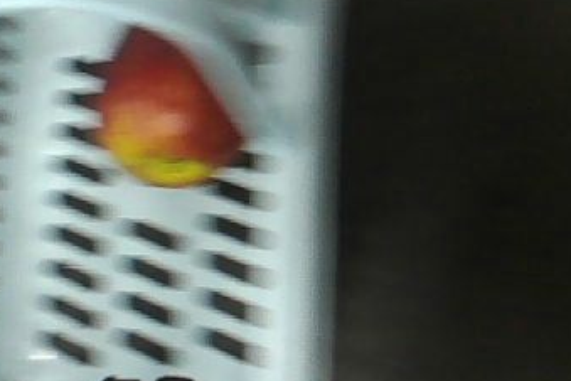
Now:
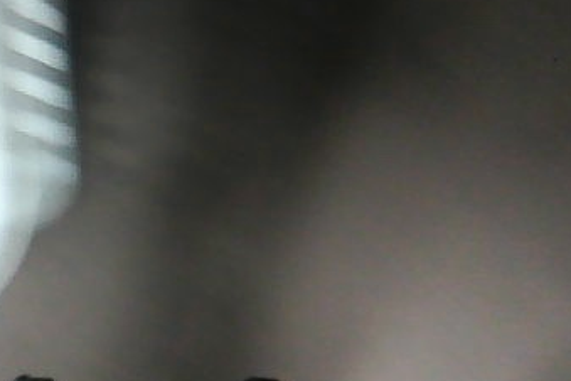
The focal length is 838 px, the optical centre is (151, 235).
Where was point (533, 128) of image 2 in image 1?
out of view
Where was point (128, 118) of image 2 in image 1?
[381, 347]
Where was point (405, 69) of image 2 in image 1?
out of view
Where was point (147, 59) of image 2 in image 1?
[407, 288]
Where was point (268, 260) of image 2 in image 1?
out of view
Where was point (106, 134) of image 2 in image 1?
[355, 360]
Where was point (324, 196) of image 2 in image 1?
out of view
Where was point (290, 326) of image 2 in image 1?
out of view
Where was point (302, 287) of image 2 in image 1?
out of view
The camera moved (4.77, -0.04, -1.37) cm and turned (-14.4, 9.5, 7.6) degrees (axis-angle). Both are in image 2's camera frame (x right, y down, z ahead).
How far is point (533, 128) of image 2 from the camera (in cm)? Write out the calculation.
Match in image 1: out of view, so can't triangulate
Depth by eye: about 35.7 cm
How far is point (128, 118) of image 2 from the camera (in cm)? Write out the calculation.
Match in image 1: (381, 347)
Lens distortion: small
With the camera's turn undone = (381, 347) rotated by (14.4, -9.5, -7.6) degrees = (235, 114)
Disparity in x = 235 - 128 = 107 px
Pixels from centre = 235 - 151 = 84 px
Depth = (focal length * move right - pixels from centre * move ahead) / disparity = (838 * 4.77 - 84 * (-1.37)) / 107 = (3997.26 - (-115.08)) / 107 = 4112.34 / 107 = 38.4 cm
